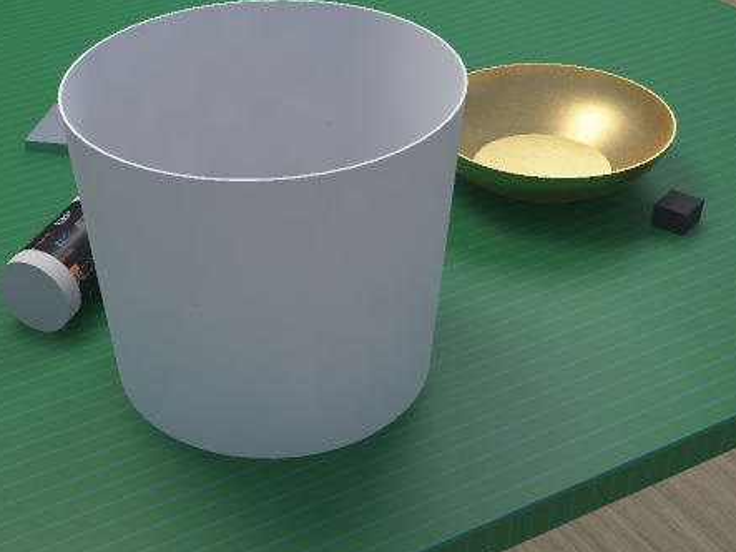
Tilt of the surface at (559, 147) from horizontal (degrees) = 0 degrees
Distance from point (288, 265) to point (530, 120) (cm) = 44.6 centimetres
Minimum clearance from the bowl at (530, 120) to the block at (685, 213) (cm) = 2.1 centimetres
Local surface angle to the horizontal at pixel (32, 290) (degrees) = 90 degrees
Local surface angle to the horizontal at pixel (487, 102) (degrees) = 47 degrees
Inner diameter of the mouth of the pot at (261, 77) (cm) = 21.6 centimetres
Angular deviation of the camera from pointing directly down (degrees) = 55 degrees
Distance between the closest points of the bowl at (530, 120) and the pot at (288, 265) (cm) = 10.1 centimetres
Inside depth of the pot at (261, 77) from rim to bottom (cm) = 18.6 centimetres
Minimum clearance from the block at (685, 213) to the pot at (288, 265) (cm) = 20.4 centimetres
